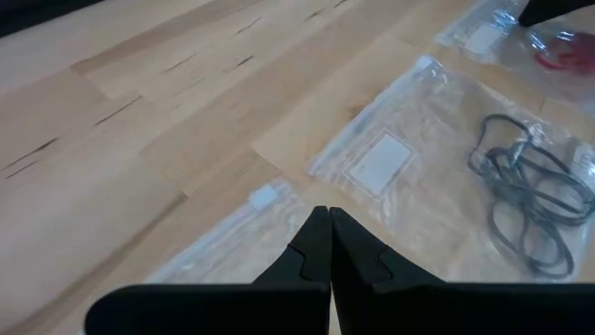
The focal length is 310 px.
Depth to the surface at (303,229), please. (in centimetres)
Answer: ~8.5 cm
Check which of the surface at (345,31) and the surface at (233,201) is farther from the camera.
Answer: the surface at (345,31)
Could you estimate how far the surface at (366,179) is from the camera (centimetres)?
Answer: ~18.6 cm
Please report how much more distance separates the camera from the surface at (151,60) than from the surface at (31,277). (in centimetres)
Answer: ~8.4 cm
